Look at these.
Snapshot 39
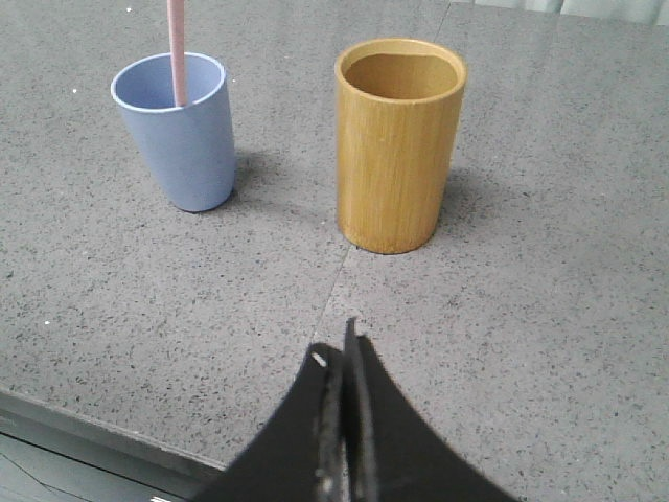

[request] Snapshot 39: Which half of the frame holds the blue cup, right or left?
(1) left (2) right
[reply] (1)
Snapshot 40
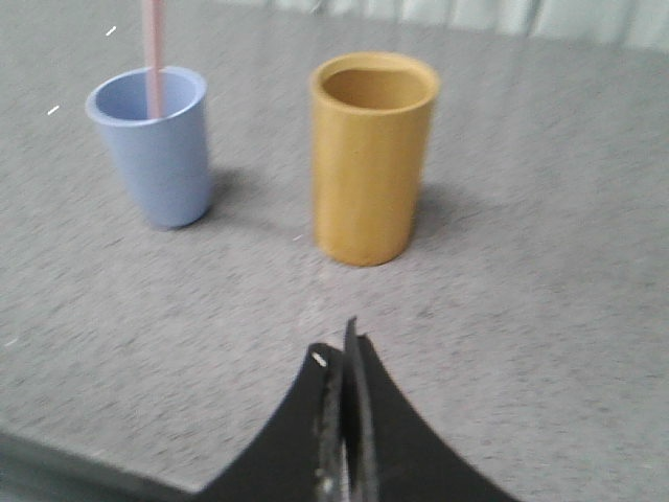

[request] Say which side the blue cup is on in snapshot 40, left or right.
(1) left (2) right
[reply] (1)
